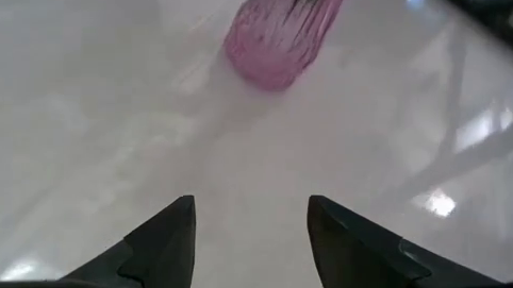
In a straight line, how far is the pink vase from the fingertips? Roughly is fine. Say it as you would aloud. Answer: One hundred sixty-nine millimetres
